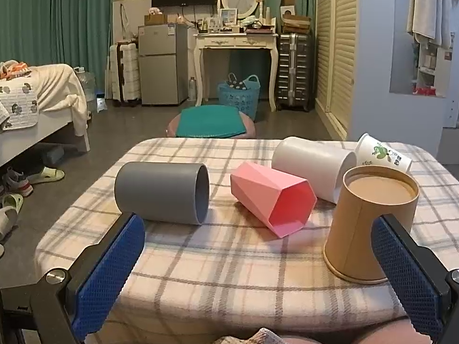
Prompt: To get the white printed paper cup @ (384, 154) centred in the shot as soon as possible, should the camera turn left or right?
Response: right

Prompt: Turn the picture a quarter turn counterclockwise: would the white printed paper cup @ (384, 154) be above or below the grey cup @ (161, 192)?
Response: above

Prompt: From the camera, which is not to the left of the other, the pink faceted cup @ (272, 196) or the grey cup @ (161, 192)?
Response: the pink faceted cup

